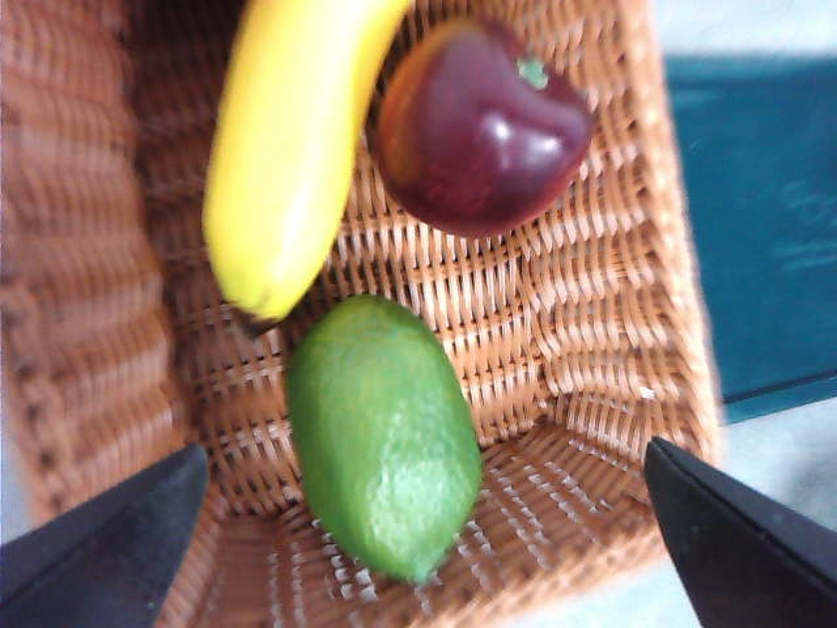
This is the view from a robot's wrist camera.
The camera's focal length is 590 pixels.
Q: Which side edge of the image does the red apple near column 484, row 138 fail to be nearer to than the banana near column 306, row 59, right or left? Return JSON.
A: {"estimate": "left"}
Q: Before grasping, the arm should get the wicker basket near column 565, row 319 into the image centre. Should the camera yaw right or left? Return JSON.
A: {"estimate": "right"}
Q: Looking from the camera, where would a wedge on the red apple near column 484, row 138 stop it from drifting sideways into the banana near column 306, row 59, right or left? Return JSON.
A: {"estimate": "left"}
